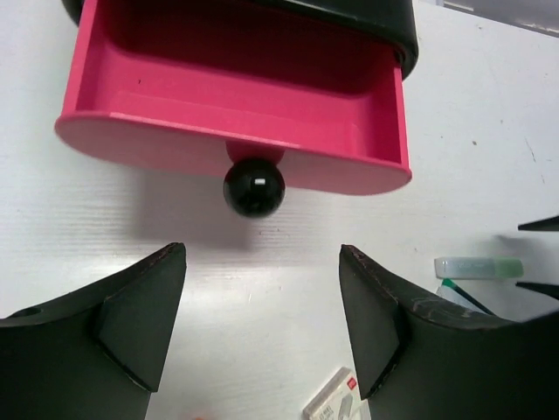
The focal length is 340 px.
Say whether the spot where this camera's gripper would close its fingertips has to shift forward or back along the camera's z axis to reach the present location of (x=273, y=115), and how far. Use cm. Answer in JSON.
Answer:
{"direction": "forward", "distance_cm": 6.0}

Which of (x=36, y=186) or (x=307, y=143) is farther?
(x=36, y=186)

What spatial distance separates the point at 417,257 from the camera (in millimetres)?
381

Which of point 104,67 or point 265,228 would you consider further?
point 265,228

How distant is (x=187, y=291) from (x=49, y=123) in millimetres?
186

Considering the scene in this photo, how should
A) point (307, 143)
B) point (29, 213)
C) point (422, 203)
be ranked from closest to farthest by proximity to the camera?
point (307, 143)
point (29, 213)
point (422, 203)

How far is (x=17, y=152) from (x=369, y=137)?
0.277 m

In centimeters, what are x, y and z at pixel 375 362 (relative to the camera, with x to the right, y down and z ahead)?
(2.9, 4.2, 9.5)

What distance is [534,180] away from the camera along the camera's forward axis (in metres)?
0.478

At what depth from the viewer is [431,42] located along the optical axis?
0.476 m

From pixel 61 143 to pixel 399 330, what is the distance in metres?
0.310

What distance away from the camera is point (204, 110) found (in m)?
0.195

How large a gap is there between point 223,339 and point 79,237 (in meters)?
0.147

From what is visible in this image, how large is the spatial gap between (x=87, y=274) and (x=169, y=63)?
7.07 inches

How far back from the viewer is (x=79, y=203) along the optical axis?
284mm

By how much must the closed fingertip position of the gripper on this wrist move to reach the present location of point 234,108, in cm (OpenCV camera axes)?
(-1.7, -7.8, 5.2)

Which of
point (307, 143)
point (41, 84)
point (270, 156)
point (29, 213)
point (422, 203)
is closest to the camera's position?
point (270, 156)

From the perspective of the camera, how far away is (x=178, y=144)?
0.157 meters

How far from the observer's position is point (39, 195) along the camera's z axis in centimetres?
27.5

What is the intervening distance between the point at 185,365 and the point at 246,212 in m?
0.178

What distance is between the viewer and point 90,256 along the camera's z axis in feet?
0.908

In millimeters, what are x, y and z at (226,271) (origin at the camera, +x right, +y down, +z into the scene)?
(-42, 53, 309)

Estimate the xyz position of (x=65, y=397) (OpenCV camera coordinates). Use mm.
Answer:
(-42, 38, 69)

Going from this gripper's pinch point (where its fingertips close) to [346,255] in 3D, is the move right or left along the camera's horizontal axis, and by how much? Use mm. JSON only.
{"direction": "right", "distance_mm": 34}

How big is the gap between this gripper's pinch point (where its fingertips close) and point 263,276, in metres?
0.175

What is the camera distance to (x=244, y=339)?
0.985 ft

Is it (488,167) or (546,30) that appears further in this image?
(546,30)
